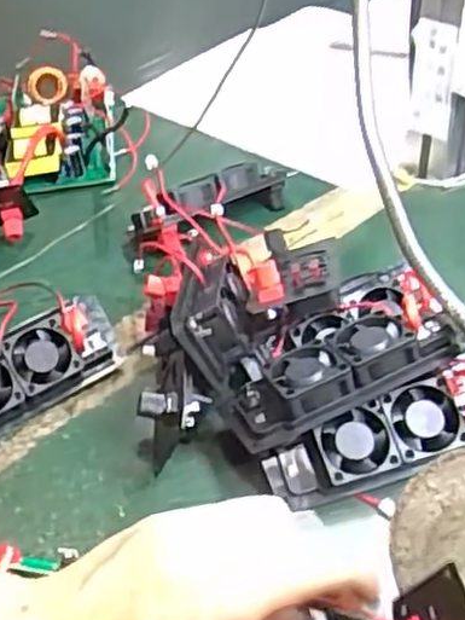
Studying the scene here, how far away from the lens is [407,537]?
1.229 ft

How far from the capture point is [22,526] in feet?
1.50

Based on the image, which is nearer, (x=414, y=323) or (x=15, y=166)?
(x=414, y=323)

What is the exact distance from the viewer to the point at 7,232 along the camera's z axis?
64.5cm

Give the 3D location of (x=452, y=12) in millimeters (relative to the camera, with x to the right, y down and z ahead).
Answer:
(155, -211, 599)

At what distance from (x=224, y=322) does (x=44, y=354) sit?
121 millimetres

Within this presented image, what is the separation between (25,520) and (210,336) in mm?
150

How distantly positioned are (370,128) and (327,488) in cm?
24.4

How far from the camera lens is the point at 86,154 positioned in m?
0.73

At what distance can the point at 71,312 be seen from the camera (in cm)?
52.9

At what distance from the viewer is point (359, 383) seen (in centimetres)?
45.3

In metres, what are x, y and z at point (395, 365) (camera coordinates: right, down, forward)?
(0.089, 0.031, 0.457)

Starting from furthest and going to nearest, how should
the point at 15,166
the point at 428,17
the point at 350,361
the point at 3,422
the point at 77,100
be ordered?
the point at 77,100 > the point at 15,166 > the point at 428,17 > the point at 3,422 > the point at 350,361

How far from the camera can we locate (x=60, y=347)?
51.4cm

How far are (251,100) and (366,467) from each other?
0.57 m

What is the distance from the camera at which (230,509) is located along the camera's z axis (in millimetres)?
358

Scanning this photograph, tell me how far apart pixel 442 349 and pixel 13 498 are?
0.854 feet

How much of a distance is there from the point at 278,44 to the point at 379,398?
22.82 inches

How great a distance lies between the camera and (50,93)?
81.5 cm

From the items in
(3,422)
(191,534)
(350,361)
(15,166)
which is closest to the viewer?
(191,534)

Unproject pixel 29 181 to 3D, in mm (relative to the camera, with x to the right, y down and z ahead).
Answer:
(-176, -111, 699)

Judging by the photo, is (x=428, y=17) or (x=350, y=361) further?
(x=428, y=17)
